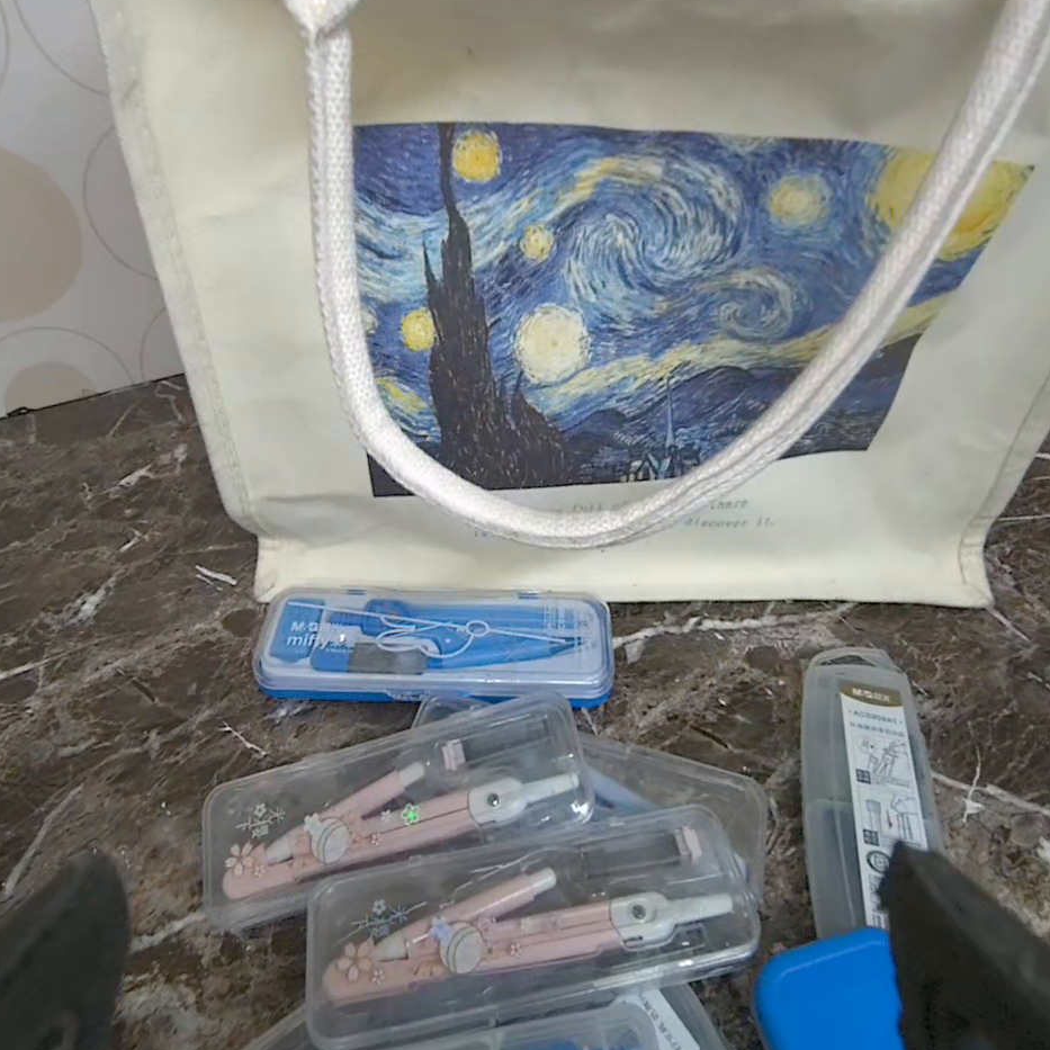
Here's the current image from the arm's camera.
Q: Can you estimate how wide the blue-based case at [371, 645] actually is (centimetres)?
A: 4.6 centimetres.
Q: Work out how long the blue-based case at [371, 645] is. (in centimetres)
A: 15.7 centimetres.
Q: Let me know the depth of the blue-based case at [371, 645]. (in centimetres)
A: 33.6 centimetres.
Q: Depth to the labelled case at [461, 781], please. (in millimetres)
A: 269 millimetres.
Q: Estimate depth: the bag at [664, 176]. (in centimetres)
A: 26.0 centimetres.
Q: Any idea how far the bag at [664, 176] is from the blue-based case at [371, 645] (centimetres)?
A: 21.6 centimetres.
